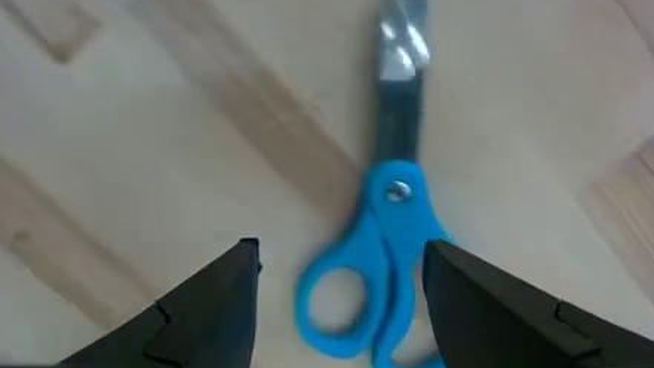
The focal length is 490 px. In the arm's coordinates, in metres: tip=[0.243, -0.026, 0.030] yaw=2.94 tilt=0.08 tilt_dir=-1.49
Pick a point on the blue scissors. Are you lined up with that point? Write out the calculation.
Blue scissors: pixel (381, 275)
Going straight down, the gripper lands at: (344, 211)
Error right in the image: about 0.012 m
Error up in the image: about -0.019 m
Image right, in the arm's axes = (cos(yaw), sin(yaw)) = (cos(2.94), sin(2.94)) = (-0.980, 0.200)
Image up, in the arm's axes = (-sin(yaw), cos(yaw)) = (-0.200, -0.980)
Move = error right * image right + error up * image up = 0.012 * (-0.980, 0.200) + (-0.019) * (-0.200, -0.980) = (-0.008, 0.021) m
Goal = tip + move = (0.243, -0.026) + (-0.008, 0.021) = (0.235, -0.005) m
Distance to move = sqrt((-0.008)^2 + 0.021^2) = 0.022 m
Lined up (within 0.02 m)? 0.022 >= 0.02, so no
